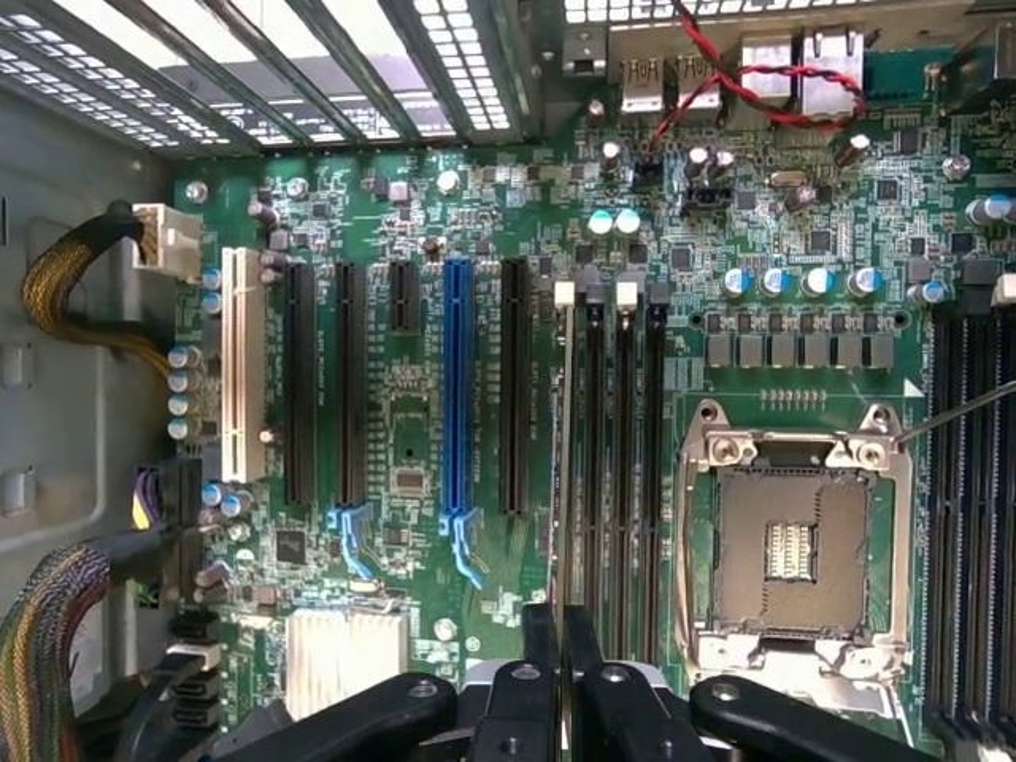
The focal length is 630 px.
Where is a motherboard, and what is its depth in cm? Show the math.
Pixel: (484, 381)
Edge pixels: (173, 396), (959, 400)
Size in the image = √((959 - 173)² + (400 - 396)²) = 786 px
True size ≈ 27.8 cm
Distance = focal length × true size / size in the image = 630 × 27.8 / 786 = 22.3 cm
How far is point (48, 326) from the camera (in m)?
0.187
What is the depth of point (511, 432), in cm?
22.2
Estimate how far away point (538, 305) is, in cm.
22.5
